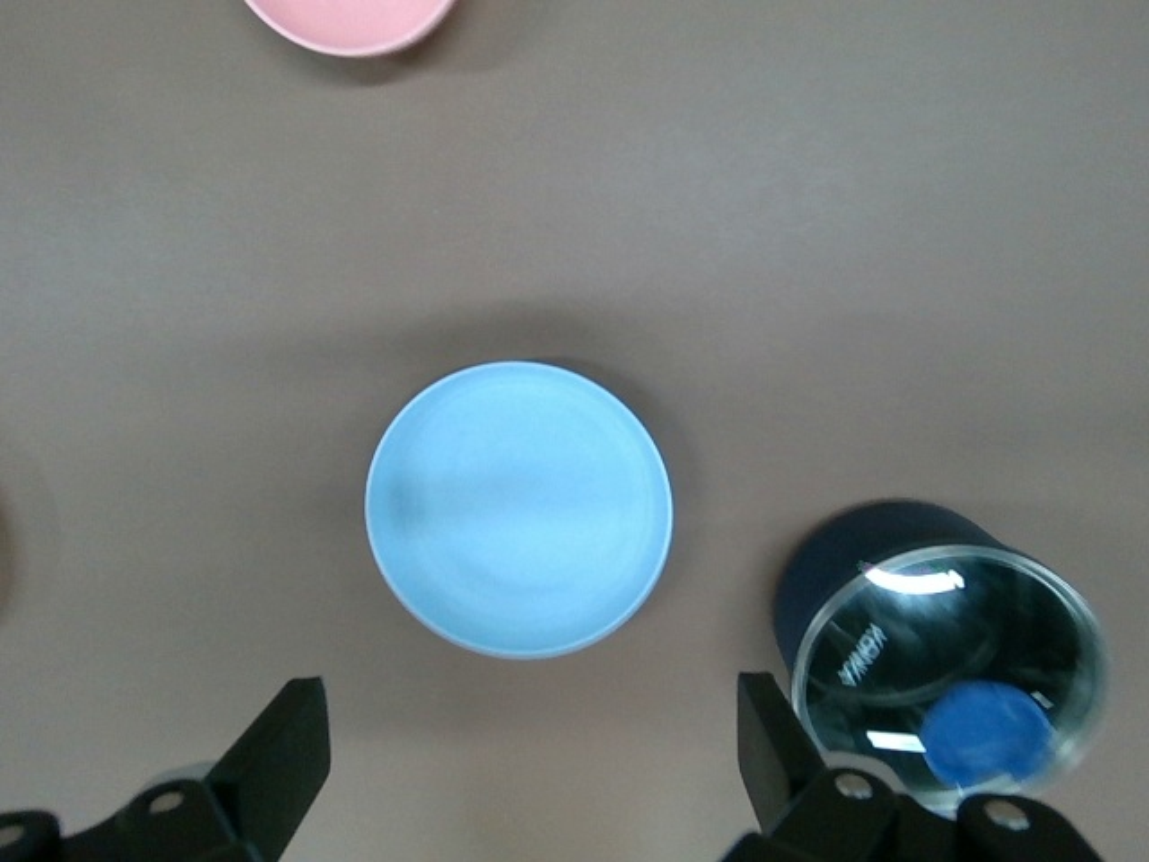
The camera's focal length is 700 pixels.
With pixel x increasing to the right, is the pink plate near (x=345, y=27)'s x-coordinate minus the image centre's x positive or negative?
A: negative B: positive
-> A
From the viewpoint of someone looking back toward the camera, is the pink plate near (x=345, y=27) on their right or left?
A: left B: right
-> B
